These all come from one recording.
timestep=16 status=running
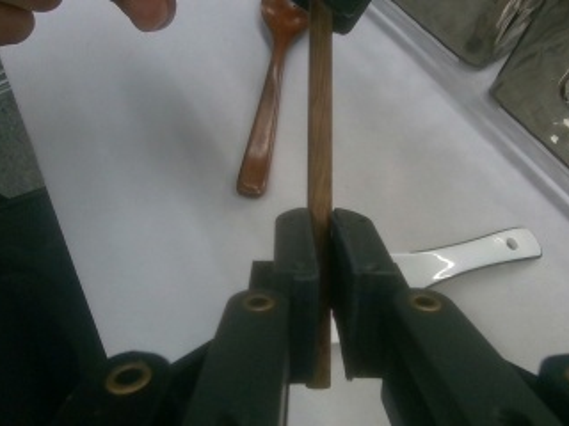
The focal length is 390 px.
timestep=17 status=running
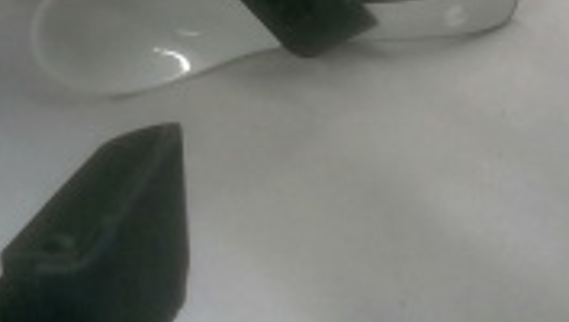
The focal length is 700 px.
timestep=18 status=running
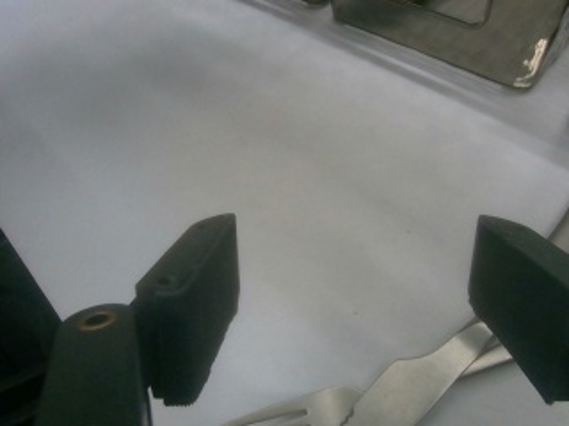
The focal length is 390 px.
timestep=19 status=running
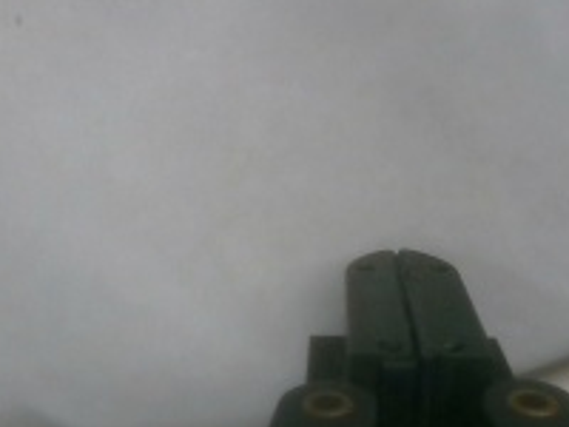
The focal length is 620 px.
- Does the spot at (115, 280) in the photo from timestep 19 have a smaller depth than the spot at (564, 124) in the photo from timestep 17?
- yes
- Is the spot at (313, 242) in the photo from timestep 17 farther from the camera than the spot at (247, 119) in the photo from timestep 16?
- no
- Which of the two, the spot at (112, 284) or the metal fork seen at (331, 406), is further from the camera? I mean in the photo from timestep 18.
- the spot at (112, 284)
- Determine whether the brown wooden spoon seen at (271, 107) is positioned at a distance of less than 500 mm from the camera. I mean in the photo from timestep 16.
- yes
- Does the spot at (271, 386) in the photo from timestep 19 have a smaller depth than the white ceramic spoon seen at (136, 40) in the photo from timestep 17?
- yes
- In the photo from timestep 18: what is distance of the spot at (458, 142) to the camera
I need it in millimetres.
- about 204 mm
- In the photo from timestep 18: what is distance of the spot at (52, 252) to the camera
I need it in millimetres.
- about 224 mm
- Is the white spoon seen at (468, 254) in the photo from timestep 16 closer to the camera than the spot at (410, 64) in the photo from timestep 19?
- no
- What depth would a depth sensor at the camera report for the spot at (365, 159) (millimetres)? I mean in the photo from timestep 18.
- about 212 mm
